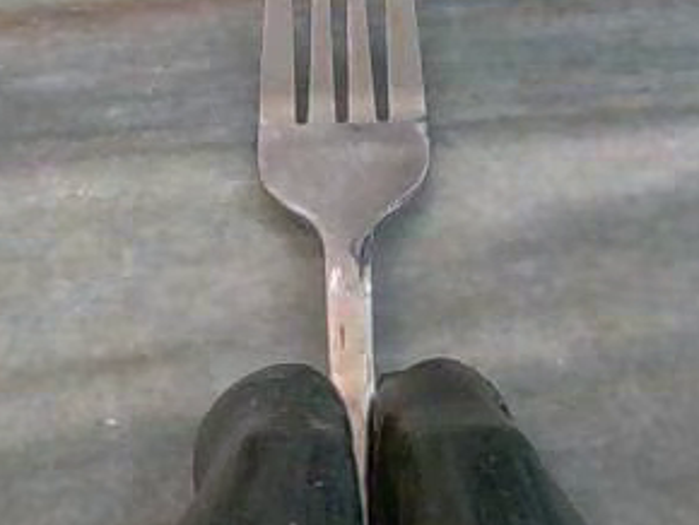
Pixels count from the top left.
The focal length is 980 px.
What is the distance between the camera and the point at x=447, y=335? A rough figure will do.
12 centimetres.
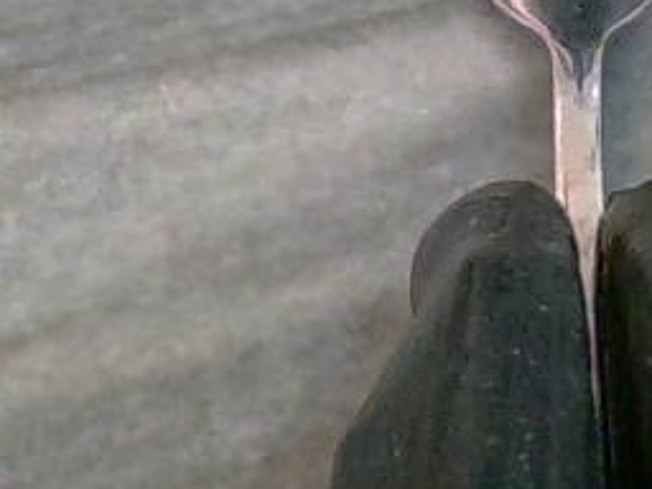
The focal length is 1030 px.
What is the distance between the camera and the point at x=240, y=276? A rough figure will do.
12 centimetres.
